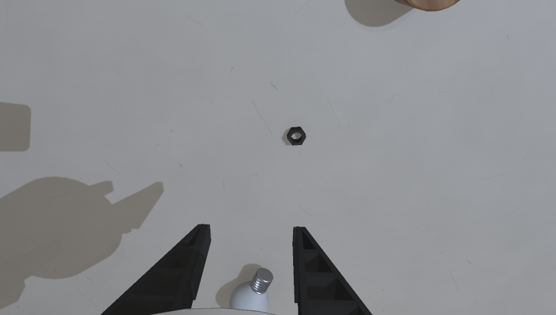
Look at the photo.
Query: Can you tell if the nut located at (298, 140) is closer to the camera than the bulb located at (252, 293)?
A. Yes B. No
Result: A
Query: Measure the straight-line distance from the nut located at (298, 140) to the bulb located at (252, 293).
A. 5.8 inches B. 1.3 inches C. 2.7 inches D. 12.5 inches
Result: A
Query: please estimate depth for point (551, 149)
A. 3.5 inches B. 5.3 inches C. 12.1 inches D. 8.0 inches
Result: C
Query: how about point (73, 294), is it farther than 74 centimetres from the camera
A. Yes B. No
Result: B
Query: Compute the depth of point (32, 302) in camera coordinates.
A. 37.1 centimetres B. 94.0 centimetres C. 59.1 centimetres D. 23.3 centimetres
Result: A
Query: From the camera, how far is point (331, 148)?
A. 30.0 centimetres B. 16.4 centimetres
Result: A
